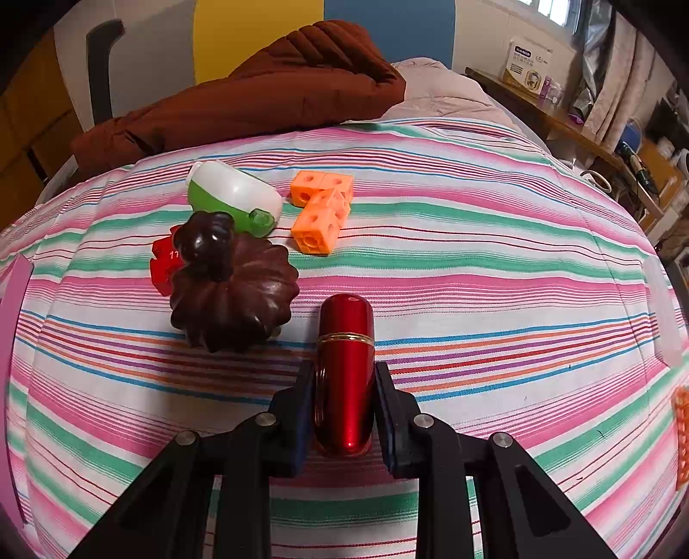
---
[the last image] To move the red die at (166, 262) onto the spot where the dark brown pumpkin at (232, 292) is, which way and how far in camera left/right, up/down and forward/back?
right 61 mm; down 20 mm; back 30 mm

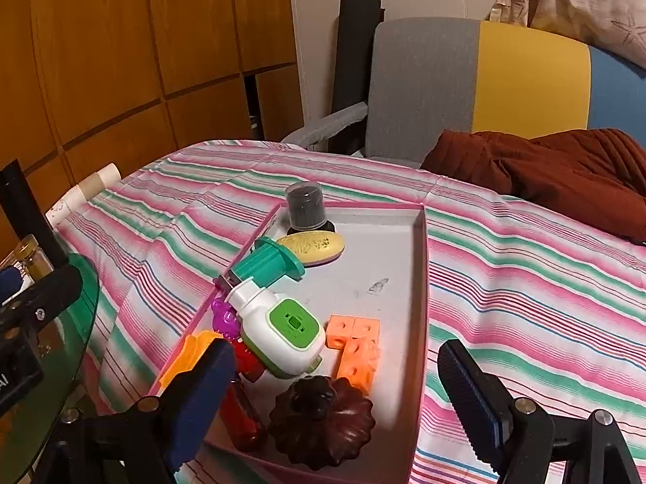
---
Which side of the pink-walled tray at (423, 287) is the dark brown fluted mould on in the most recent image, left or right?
left

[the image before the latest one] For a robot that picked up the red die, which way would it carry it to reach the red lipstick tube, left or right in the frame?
right

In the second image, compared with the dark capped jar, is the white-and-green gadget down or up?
down

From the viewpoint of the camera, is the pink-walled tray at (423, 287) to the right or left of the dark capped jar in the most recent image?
right

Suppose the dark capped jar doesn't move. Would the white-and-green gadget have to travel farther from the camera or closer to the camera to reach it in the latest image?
farther

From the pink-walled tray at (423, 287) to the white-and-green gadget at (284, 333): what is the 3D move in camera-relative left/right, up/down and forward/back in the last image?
left 111 mm; down 24 mm; back 59 mm

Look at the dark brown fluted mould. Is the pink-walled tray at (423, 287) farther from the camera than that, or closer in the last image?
farther

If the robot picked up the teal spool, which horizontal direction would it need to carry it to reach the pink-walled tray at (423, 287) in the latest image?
right

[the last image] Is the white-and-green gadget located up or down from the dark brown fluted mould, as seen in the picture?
up

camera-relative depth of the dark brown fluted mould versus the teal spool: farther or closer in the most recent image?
closer

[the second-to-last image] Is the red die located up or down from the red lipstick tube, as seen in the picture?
up

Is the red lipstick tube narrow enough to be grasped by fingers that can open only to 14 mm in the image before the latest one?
no

